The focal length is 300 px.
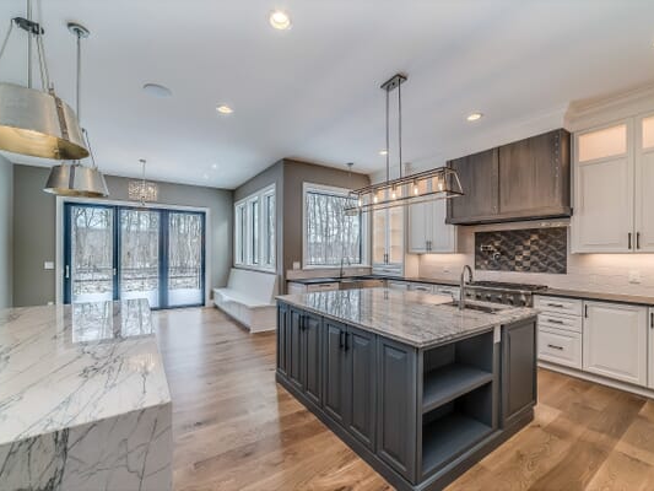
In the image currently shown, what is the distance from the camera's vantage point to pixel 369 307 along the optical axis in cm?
251

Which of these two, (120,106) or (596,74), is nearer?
(596,74)

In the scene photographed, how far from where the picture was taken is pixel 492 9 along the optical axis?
195cm

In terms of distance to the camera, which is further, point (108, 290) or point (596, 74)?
point (108, 290)

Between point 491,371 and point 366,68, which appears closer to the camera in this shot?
point 491,371

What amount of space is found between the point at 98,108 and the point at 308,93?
7.67 ft

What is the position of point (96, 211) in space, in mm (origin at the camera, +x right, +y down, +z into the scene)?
(-4828, -704, 6306)

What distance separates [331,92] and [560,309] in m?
3.41

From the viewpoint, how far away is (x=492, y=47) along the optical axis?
2.31 meters

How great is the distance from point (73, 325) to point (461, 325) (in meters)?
2.54

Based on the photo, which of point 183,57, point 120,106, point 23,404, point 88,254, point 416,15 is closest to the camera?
point 23,404

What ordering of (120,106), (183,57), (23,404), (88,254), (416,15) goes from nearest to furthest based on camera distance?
(23,404), (416,15), (183,57), (120,106), (88,254)

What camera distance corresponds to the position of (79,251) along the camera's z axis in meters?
6.15

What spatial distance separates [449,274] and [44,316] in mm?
4985

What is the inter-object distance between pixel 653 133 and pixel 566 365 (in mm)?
2543

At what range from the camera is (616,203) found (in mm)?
3133

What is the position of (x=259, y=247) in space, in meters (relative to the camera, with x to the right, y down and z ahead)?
(-1.42, 0.04, 6.33)

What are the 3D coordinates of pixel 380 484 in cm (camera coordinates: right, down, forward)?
(33, 143, 180)

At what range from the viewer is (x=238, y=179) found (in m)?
6.63

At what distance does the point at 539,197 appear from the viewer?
352 centimetres

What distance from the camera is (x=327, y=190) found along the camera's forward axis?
5.62 meters

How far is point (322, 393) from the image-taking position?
2.40 metres

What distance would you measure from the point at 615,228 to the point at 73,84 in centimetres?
556
